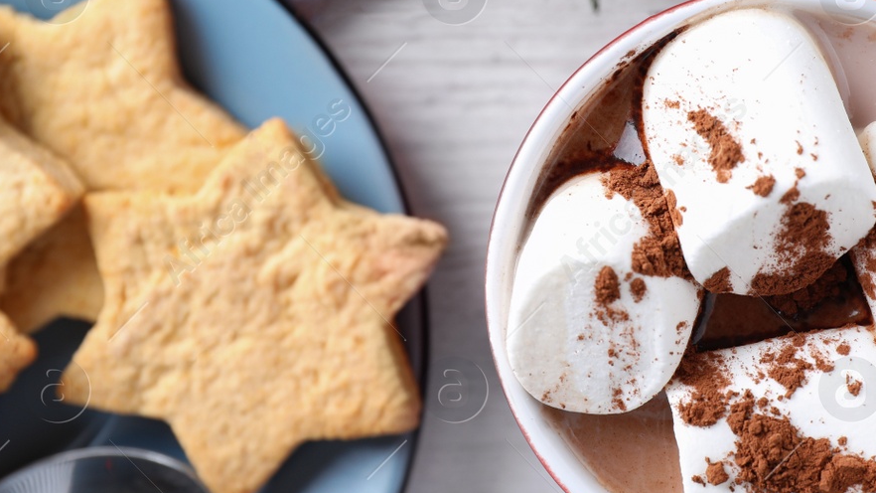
The width of the star-shaped cookie located at <253, 313> is 5.8 cm.
The width of the marshmallow located at <754, 151> is 2.5 cm.
Going straight from the marshmallow located at <754, 151> to the star-shaped cookie located at <253, 313> covers 10.2 cm.
The real-world length of the marshmallow located at <754, 151> comes to approximately 3.7 cm.
